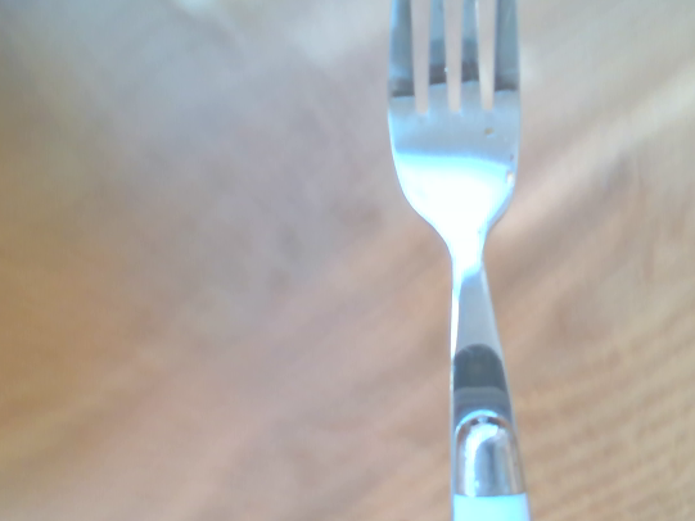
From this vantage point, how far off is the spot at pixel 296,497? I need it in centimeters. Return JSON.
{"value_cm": 22.9}
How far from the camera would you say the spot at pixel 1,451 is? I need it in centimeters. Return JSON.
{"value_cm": 22.0}
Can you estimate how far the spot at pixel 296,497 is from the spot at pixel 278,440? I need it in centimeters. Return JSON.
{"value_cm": 1.8}
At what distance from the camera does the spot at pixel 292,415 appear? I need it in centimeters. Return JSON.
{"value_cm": 22.6}
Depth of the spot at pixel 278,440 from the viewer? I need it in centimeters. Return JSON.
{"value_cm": 22.6}
